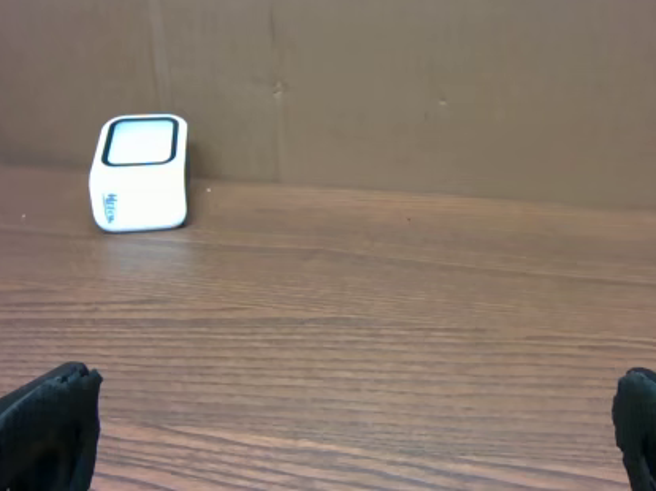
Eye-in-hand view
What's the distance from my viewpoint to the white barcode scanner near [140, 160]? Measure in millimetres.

519 mm.

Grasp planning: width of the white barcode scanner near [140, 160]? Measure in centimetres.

8.8 cm.

